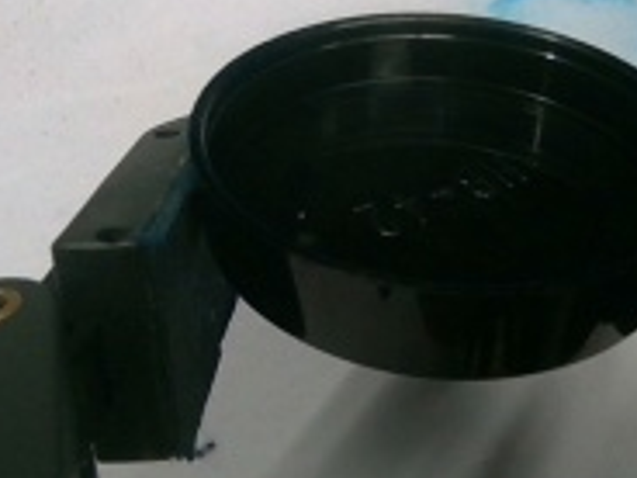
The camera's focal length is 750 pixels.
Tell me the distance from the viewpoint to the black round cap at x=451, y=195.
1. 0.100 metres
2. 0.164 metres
1
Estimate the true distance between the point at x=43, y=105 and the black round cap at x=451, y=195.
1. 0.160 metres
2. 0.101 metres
2
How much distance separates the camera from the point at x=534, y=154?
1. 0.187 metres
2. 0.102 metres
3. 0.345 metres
2
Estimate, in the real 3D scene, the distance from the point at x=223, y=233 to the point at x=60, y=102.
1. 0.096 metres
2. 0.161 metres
1
